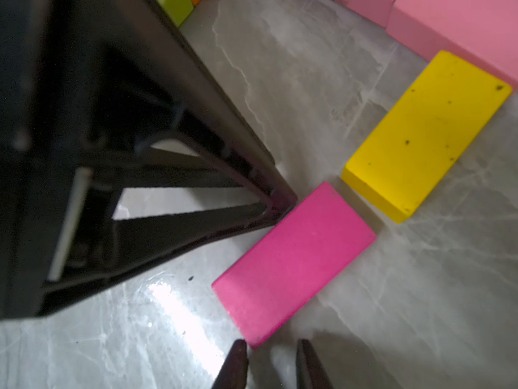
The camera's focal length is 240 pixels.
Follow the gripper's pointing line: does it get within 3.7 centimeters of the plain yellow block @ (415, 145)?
no
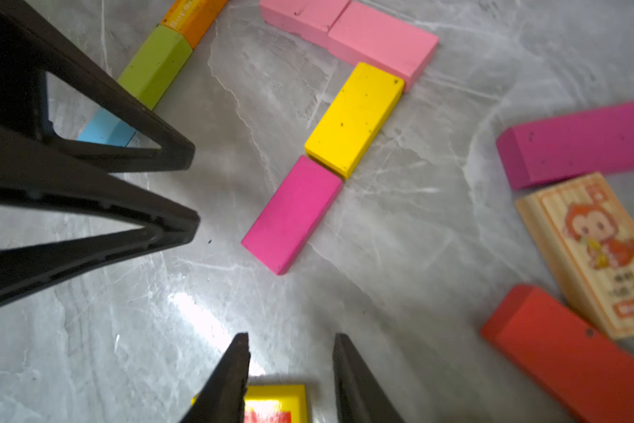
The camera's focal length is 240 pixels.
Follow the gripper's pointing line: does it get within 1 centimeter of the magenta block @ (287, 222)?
no
